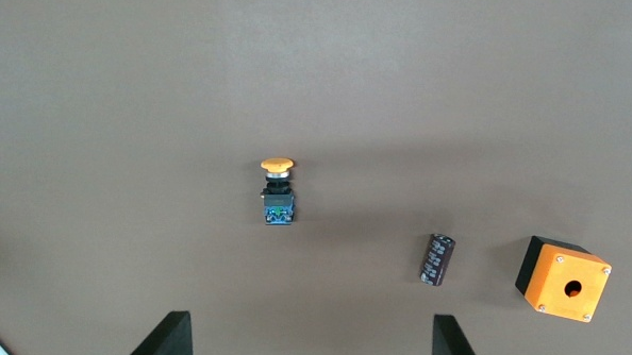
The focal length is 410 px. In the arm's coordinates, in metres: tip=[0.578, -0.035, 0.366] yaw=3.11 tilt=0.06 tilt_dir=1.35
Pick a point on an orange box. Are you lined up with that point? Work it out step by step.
Orange box: at (561, 280)
Going straight down, the gripper lands at: (334, 172)
Gap right in the image ≈ 0.271 m
Gap up in the image ≈ -0.123 m
Image right, in the arm's axes = (cos(yaw), sin(yaw)) = (cos(3.11), sin(3.11)) = (-1.000, 0.032)
Image up, in the arm's axes = (-sin(yaw), cos(yaw)) = (-0.032, -1.000)
Move = gap right × image right + gap up × image up = 0.271 × (-1.000, 0.032) + (-0.123) × (-0.032, -1.000) = (-0.267, 0.132) m
Target = tip + move = (0.578, -0.035) + (-0.267, 0.132) = (0.311, 0.097) m
Length of the move = √((-0.267)² + 0.132²) = 0.298 m
Lined up (within 0.02 m)? 0.298 ≥ 0.02, so no
